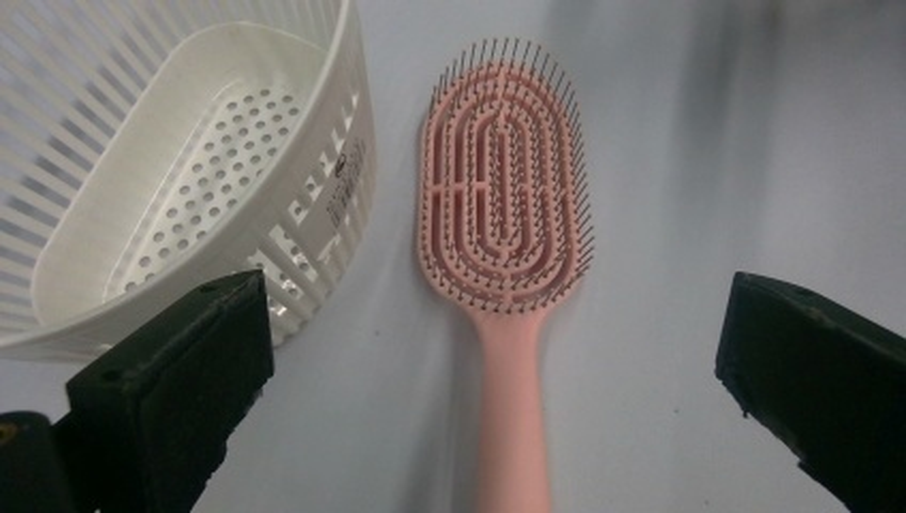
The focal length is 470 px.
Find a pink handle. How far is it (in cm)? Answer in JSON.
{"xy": [513, 488], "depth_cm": 15.6}
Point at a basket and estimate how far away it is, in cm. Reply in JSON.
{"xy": [186, 125], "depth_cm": 21.2}
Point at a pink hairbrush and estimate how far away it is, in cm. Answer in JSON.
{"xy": [505, 227], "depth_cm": 19.8}
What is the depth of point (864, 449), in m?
0.06
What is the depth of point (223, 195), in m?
0.21
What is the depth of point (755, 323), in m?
0.08
